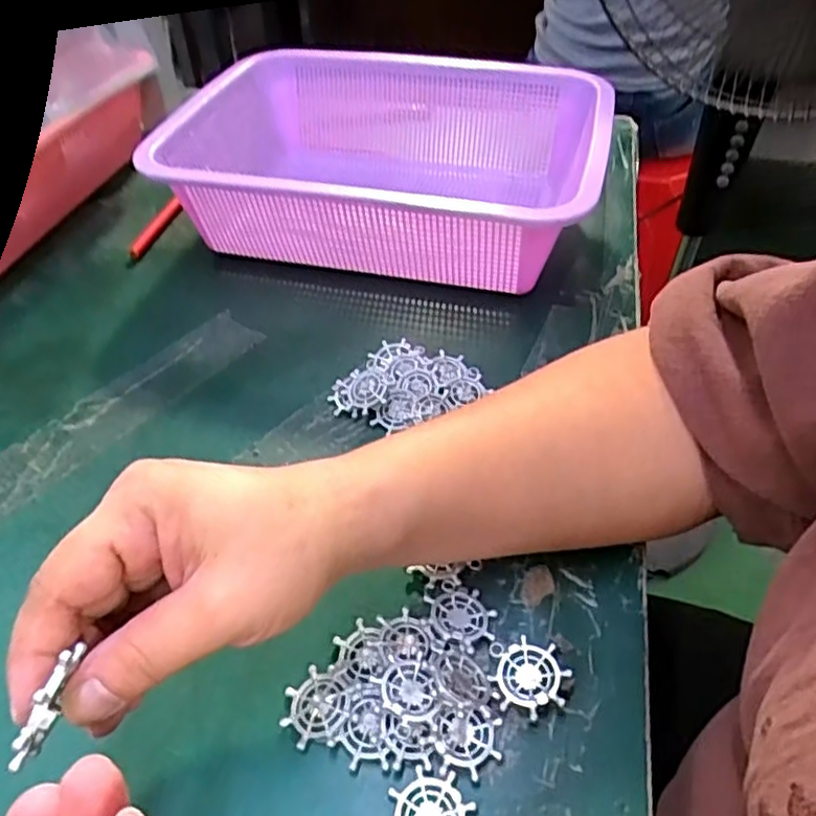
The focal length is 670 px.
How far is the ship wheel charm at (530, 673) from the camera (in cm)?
27.3
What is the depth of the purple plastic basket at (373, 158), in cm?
49.1
